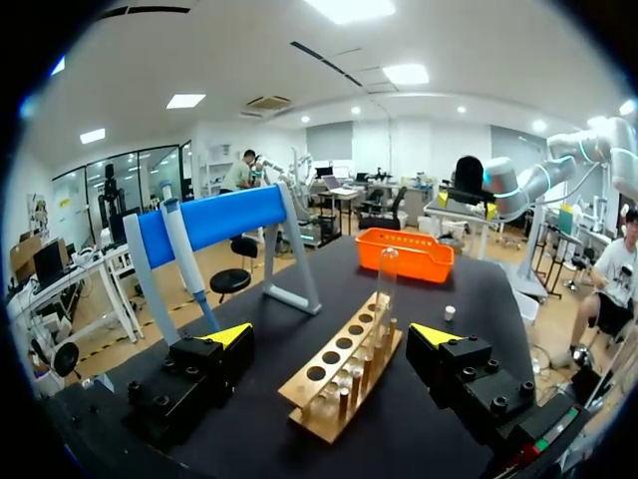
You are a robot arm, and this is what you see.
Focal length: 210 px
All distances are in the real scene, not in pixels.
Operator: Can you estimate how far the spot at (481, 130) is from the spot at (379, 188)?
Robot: 3189 millimeters
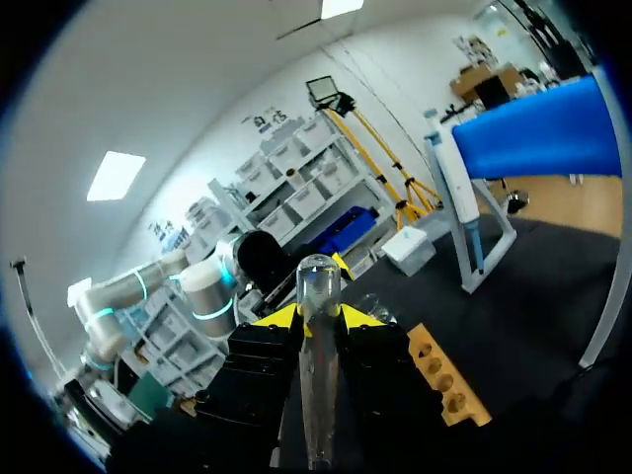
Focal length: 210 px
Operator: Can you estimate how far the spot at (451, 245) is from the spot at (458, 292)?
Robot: 163 millimeters
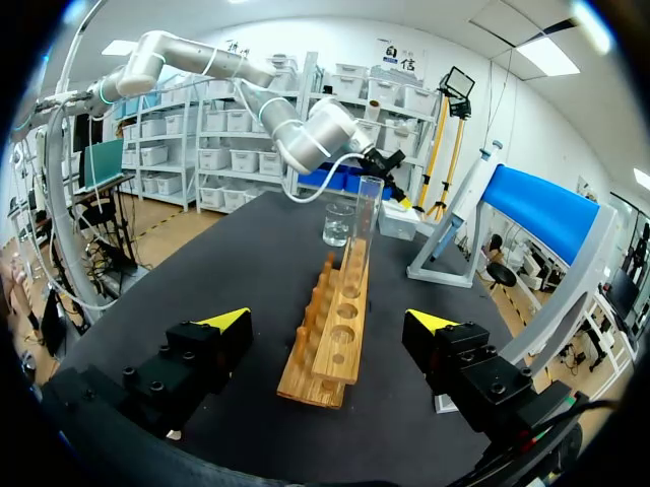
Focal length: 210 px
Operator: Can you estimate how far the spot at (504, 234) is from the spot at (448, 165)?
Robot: 1205 millimeters
